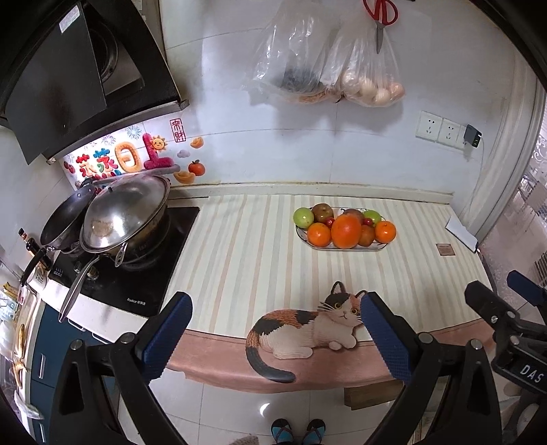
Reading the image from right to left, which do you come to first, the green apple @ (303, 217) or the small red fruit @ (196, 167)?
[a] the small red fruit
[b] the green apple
b
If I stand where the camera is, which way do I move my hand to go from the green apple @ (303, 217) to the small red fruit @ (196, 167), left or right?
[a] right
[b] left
b
